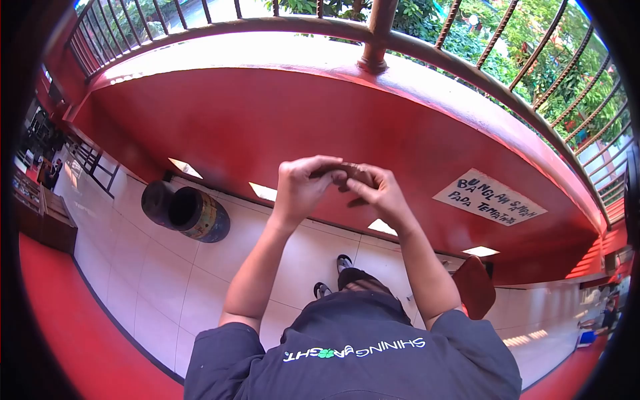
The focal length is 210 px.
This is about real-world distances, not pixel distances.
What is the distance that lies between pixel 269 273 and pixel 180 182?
1762mm

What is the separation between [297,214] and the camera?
0.319 metres

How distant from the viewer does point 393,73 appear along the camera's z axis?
1.220ft

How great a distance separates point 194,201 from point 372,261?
126.1cm

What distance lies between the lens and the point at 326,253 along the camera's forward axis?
141.5 centimetres

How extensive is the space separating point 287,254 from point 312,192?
3.906ft

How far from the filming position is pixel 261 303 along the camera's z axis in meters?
0.340

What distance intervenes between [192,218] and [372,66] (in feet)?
3.766

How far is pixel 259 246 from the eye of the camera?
32.5cm

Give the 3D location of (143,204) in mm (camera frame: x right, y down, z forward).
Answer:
(-1280, 42, 996)

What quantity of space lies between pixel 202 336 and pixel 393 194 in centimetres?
42.0

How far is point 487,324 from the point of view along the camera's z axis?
0.241 metres

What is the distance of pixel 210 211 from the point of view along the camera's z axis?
3.585 ft

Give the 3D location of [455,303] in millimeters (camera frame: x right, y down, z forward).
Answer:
(248, 204, 303)

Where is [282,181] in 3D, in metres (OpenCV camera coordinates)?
(-0.069, -0.027, 0.312)

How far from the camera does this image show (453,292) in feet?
0.997

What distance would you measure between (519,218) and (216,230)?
1.677 metres

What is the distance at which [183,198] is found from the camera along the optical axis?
1.016 meters
